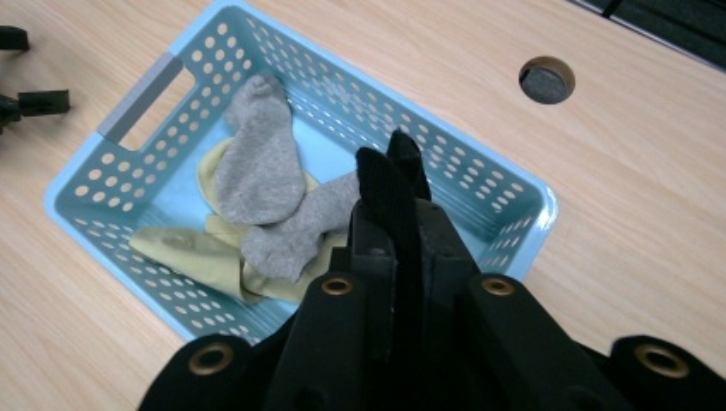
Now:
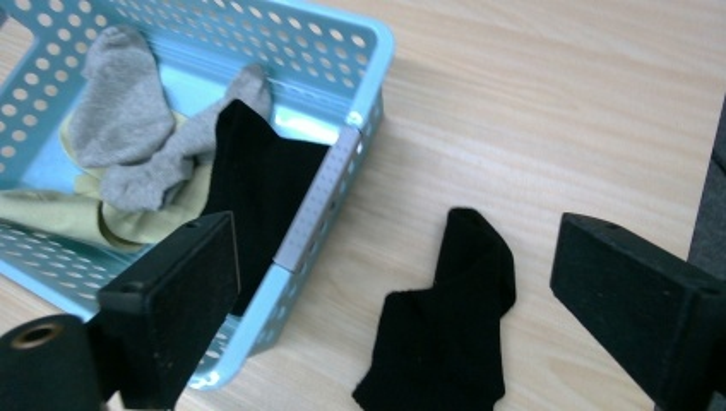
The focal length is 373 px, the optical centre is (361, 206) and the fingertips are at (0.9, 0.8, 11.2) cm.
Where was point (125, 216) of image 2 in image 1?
[259, 275]
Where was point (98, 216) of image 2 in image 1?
[240, 274]
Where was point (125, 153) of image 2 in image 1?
[266, 215]
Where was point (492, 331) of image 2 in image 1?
out of view
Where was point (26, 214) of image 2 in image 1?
[182, 264]
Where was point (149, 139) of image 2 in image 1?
[284, 200]
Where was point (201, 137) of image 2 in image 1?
[336, 216]
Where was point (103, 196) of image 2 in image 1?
[246, 257]
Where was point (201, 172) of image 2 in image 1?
[327, 242]
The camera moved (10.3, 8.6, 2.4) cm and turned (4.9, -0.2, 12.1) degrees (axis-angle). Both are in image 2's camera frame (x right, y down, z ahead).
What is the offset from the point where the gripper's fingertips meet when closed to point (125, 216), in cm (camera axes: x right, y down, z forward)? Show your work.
Same point in image 1: (259, 275)
Lens distortion: small
Corrected for the turn = (259, 275) rotated by (-4.9, 0.2, -12.1) degrees = (279, 329)
Parallax in x = 279 - 125 = 154 px
Pixels from centre = 279 - 361 = -82 px
Depth = (focal length * move right - pixels from centre * move ahead) / parallax = (373 * 10.3 - (-82) * 2.4) / 154 = (3841.9 - (-196.8)) / 154 = 4038.7 / 154 = 26.2 cm
Right of the camera = (x - centre x) * depth / focal length = (125 - 361) * 26.2 / 373 = -16.6 cm
Down from the camera = (y - centre y) * depth / focal length = (216 - 206) * 26.2 / 373 = 0.7 cm
Offset = (right, down, depth) - fingertips = (-16.6, 0.7, 26.2) - (0.9, 0.8, 11.2) = (-17.5, -0.1, 15.0) cm
Would closing now pinch that exact spot? no
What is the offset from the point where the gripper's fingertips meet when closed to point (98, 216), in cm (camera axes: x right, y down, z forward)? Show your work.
Same point in image 1: (240, 274)
Lens distortion: small
Corrected for the turn = (240, 274) rotated by (-4.9, 0.2, -12.1) degrees = (259, 332)
Parallax in x = 259 - 98 = 161 px
Pixels from centre = 259 - 361 = -102 px
Depth = (focal length * move right - pixels from centre * move ahead) / parallax = (373 * 10.3 - (-102) * 2.4) / 161 = (3841.9 - (-244.8)) / 161 = 4086.7 / 161 = 25.4 cm
Right of the camera: about -18.1 cm
Down from the camera: about 0.7 cm
Offset = (right, down, depth) - fingertips = (-18.1, 0.7, 25.4) - (0.9, 0.8, 11.2) = (-19.0, -0.1, 14.2) cm
Would closing now pinch that exact spot? no
